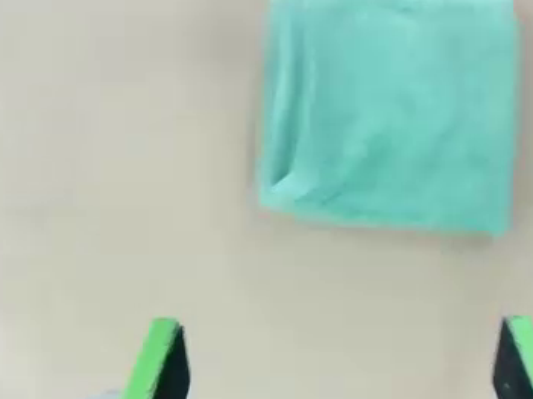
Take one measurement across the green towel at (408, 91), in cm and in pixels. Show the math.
Actual span ≈ 18.1 cm
Opposite edges: (265, 78), (520, 102)
Apparent span = √((520 − 265)² + (102 − 78)²) = 256 px
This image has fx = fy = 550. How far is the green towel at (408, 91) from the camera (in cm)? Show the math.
Distance from the camera = focal length × actual span / apparent span = 550 × 18.1 / 256 = 38.9 cm
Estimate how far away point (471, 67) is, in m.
0.360
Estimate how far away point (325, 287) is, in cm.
41.3
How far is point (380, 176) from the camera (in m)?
0.362
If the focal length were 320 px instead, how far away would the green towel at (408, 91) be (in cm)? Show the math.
Distance from the camera = focal length × actual span / apparent span = 320 × 18.1 / 256 = 22.6 cm
